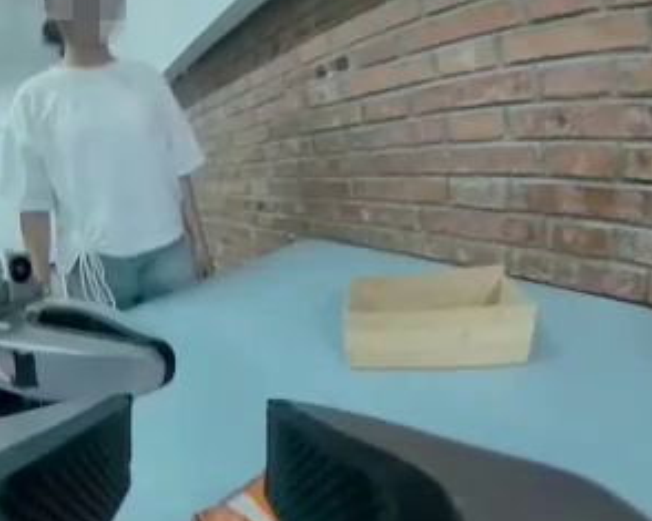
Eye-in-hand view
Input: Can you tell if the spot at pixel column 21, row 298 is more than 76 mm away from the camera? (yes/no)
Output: yes
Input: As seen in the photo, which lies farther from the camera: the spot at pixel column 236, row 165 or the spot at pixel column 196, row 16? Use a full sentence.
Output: In terms of distance to the camera, between the spot at pixel column 236, row 165 and the spot at pixel column 196, row 16 the larger belongs to the spot at pixel column 236, row 165.
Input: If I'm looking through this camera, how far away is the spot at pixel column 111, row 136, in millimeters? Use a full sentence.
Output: In this image, the depth of the spot at pixel column 111, row 136 is roughly 573 mm.
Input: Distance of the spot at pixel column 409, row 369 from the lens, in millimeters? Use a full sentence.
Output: Along the camera's viewing axis, the spot at pixel column 409, row 369 is 452 mm out.
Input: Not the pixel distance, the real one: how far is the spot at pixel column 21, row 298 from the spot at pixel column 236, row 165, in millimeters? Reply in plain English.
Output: Straight-line distance, the spot at pixel column 21, row 298 to the spot at pixel column 236, row 165: 1140 mm.
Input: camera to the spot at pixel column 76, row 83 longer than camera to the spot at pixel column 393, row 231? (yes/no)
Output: no
